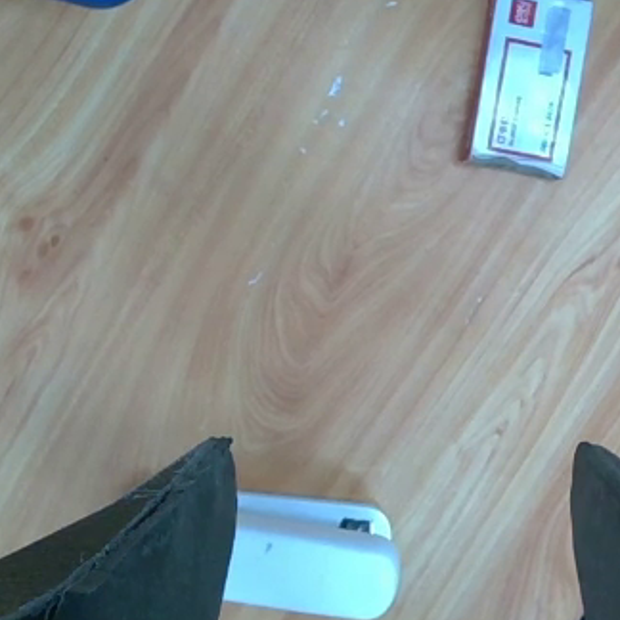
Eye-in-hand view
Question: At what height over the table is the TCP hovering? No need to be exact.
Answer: Around 0.18 meters.

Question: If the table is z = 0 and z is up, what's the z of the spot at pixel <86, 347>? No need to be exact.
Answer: Around 0.00 meters.

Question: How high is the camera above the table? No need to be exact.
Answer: Around 0.33 meters.

